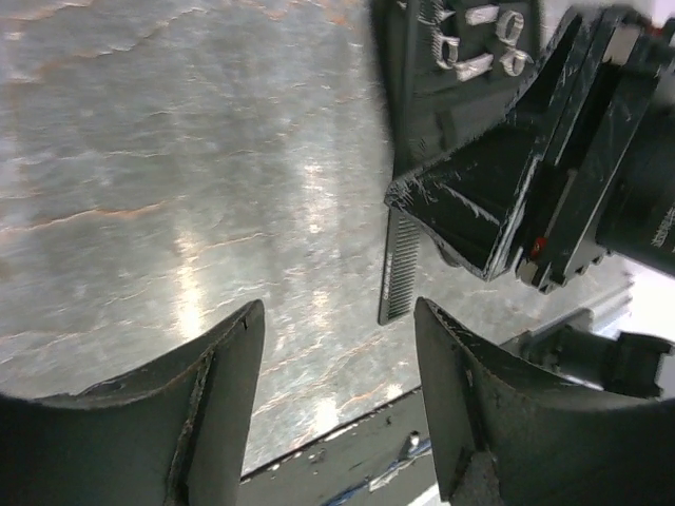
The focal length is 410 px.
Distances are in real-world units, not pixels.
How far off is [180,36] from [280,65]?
2.32 inches

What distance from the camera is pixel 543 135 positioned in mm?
140

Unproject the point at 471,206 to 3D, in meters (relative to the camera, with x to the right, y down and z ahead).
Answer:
(0.056, -0.021, 0.180)

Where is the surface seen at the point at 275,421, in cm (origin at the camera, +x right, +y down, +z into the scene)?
(-4.7, 11.6, 28.6)

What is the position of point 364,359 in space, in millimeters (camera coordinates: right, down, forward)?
(17, 85, 333)

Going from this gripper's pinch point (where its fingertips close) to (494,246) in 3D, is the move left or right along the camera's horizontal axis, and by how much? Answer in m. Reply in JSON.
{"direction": "right", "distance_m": 0.061}

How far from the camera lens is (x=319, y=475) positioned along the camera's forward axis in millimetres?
318

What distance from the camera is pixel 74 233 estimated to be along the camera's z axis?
19.5 centimetres

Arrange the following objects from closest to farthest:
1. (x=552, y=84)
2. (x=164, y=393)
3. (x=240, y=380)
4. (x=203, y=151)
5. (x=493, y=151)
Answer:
(x=164, y=393)
(x=240, y=380)
(x=552, y=84)
(x=493, y=151)
(x=203, y=151)

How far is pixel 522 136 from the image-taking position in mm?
157

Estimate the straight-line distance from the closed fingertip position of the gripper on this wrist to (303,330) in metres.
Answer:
0.147

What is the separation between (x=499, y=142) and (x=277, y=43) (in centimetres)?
15.3

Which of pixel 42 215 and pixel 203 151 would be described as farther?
pixel 203 151

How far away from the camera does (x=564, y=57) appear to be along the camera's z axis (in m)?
0.136

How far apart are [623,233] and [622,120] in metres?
0.040

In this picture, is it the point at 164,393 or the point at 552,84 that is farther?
the point at 552,84

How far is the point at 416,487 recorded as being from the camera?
0.398 meters

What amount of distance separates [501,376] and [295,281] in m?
0.211

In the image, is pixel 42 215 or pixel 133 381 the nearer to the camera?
pixel 133 381

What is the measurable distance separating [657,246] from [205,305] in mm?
216

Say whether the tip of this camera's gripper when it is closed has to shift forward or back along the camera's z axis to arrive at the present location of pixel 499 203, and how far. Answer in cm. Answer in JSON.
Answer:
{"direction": "forward", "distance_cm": 2.2}

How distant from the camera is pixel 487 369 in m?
0.082

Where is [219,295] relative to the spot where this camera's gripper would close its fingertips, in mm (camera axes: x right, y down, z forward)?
(-72, 6, 97)

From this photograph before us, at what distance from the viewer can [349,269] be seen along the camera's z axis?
308 millimetres

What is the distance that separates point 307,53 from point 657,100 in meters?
0.197

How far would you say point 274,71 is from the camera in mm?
247

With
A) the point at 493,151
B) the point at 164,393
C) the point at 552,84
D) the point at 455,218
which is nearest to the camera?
the point at 164,393
